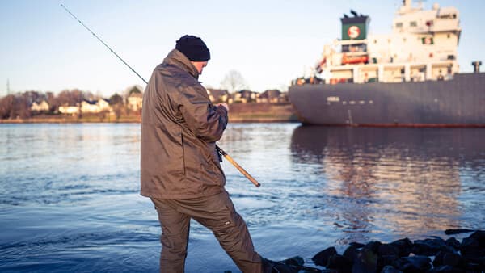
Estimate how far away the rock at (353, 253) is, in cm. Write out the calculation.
Opposite edges: (362, 243), (351, 261)
Real size ≈ 19.0 cm
Size in the image = √((362 − 351)² + (261 − 243)²) = 21 px
Focal length ≈ 430 px
Depth = focal length × real size ÷ size in the image = 430 × 19.0 ÷ 21 = 389.0 cm
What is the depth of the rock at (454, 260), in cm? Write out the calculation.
Opposite edges: (443, 257), (463, 262)
Real size ≈ 17.6 cm
Size in the image = √((463 − 443)² + (262 − 257)²) = 21 px
Depth = focal length × real size ÷ size in the image = 430 × 17.6 ÷ 21 = 360.4 cm
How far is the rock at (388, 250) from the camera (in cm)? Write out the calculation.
Opposite edges: (378, 249), (398, 249)
Real size ≈ 18.6 cm
Size in the image = 398 − 378 = 20 px
Depth = focal length × real size ÷ size in the image = 430 × 18.6 ÷ 20 = 399.9 cm
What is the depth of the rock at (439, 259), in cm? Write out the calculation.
Opposite edges: (441, 251), (436, 266)
Real size ≈ 14.3 cm
Size in the image = √((441 − 436)² + (266 − 251)²) = 16 px
Depth = focal length × real size ÷ size in the image = 430 × 14.3 ÷ 16 = 384.3 cm
